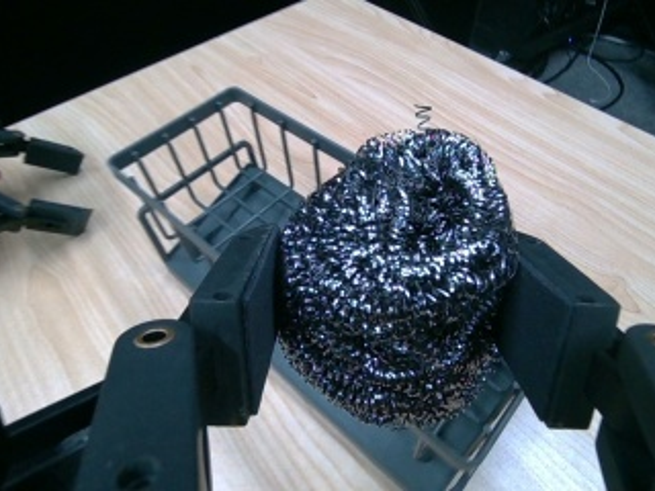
How much jaw opening does the scourer require?
The scourer: about 1.7 inches.
Tell me which of the scourer and the basket @ (250, 164) sits nearer to the lens.
The scourer, I think.
The length of the scourer is what?
2.5 inches end to end.
